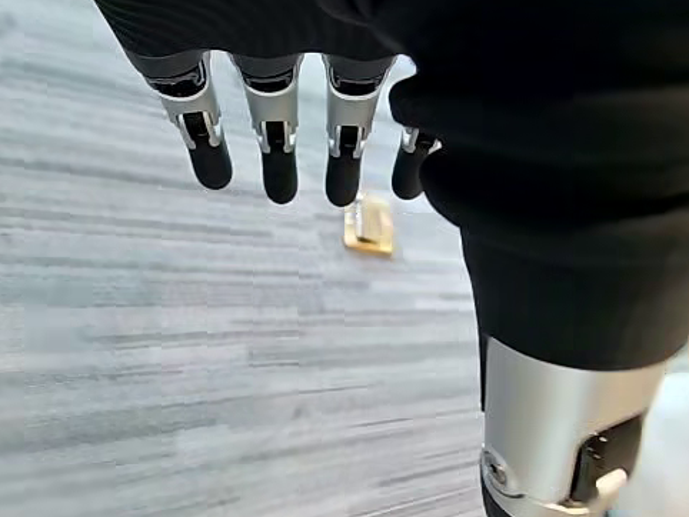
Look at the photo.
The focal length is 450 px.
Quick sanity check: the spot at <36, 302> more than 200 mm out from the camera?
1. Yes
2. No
1.
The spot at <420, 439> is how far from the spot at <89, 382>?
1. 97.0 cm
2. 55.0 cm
2.
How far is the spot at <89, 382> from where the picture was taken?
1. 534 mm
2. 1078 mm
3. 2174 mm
1.
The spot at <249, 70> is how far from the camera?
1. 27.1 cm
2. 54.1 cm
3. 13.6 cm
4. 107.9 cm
3.
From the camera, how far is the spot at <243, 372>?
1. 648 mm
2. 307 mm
1.
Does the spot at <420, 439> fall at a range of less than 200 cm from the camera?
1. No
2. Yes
2.
